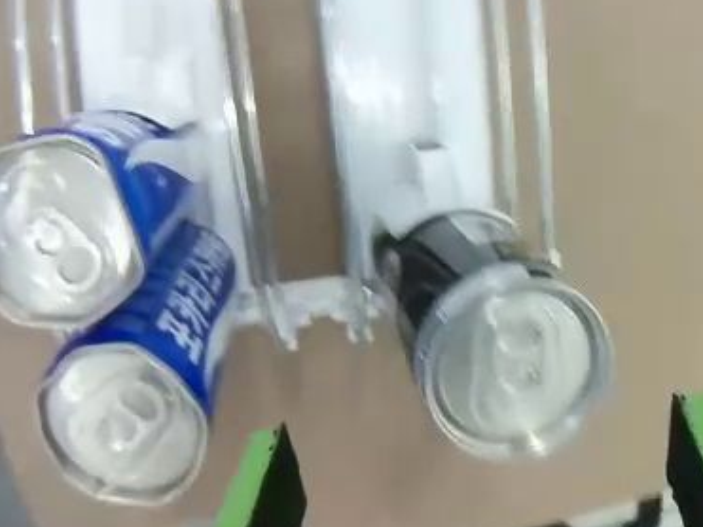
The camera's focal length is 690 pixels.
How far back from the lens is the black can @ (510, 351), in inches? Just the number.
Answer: 7.2
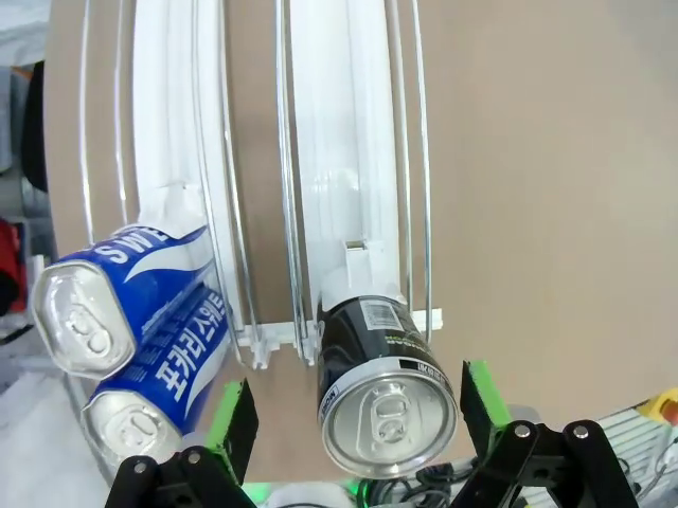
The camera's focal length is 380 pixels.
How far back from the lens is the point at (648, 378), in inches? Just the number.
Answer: 12.9
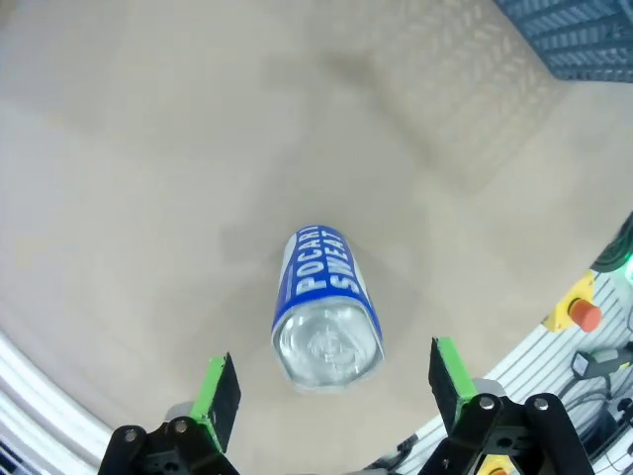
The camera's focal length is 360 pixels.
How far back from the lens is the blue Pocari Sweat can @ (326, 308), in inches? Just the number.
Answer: 5.9
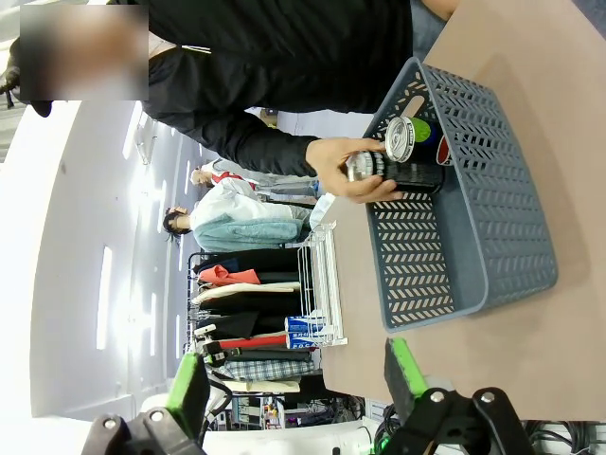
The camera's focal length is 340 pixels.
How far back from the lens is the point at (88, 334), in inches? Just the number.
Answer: 105.2
